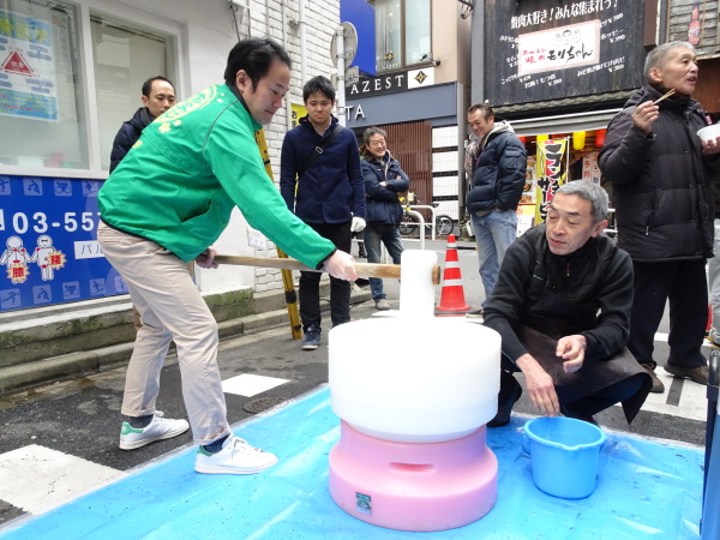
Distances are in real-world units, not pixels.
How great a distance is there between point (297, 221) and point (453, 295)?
2.60 meters

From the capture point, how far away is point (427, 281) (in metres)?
1.86

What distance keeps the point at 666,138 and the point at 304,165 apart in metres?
2.46

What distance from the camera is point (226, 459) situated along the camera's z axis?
206 centimetres

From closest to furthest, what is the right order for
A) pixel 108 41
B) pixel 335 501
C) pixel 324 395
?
pixel 335 501, pixel 324 395, pixel 108 41

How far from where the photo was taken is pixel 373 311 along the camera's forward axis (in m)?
5.65

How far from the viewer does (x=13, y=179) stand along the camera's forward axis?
347 centimetres

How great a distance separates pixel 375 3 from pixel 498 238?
15759mm

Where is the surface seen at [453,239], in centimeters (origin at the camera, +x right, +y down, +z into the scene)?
(85, -28, 476)

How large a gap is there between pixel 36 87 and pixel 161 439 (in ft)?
9.42

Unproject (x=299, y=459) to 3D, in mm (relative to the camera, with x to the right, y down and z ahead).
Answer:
(-253, 789, 2176)

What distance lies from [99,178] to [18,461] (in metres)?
2.33

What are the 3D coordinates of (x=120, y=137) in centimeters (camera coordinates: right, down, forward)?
(-146, -81, 318)

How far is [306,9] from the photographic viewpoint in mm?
5801

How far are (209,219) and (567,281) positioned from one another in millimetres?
1521

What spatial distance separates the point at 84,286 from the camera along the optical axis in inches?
156

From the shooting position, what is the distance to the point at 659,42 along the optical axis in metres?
12.6

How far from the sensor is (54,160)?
393 cm

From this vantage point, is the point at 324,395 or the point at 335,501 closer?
the point at 335,501

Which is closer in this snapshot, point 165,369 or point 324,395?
point 324,395

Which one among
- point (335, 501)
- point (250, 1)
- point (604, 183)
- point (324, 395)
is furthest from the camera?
point (250, 1)

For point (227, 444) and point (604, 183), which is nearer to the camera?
point (227, 444)

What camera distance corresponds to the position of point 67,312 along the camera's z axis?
3.80 m
